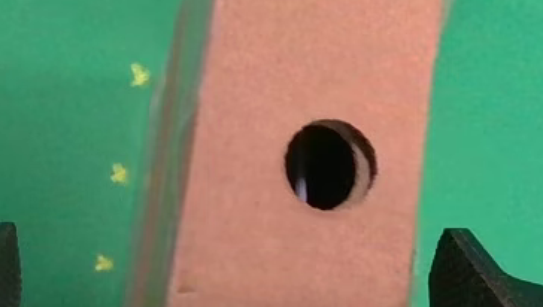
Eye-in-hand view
By my estimate, the spot at 5,122 is 14.7 in from the camera.
The distance from the camera to the spot at 78,246 is 14.4 in.
In this image, the depth of the spot at 36,60 is roughly 15.1 in.
